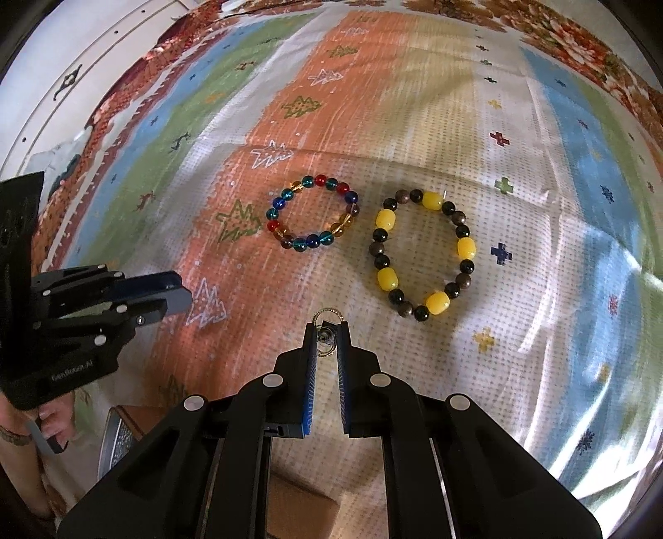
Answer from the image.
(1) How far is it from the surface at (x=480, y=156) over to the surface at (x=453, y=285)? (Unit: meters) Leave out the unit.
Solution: 0.114
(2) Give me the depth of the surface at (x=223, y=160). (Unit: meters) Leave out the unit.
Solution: 0.211
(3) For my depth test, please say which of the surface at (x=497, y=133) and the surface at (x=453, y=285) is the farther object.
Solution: surface at (x=497, y=133)
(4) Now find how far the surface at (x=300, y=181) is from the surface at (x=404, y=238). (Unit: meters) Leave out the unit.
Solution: 0.091
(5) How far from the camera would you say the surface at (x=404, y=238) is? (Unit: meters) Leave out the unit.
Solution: 0.161
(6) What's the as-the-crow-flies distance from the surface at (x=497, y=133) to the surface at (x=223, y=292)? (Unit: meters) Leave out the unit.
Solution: 0.268
